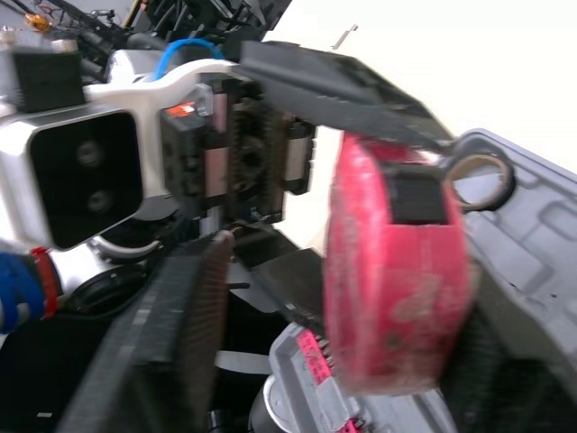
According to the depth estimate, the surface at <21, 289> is 9.9 inches from the camera.
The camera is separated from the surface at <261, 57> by 4.0 inches.
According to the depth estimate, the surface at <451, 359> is 2.5 inches from the camera.
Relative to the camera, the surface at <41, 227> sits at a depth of 4.0 inches.
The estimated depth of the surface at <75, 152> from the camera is 4.1 inches.
